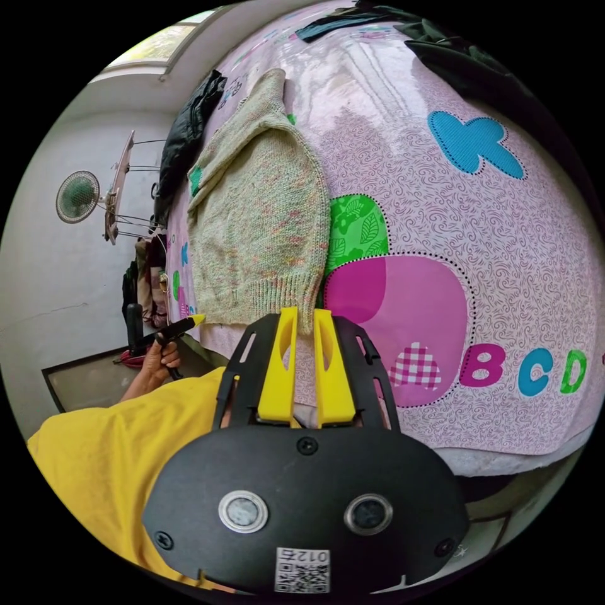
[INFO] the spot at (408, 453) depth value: 1.5 in.
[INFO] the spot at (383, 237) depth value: 5.1 in.
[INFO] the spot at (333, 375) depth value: 2.9 in.
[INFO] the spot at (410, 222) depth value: 4.6 in.
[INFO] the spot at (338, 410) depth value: 2.4 in.
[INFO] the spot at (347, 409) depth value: 2.4 in.
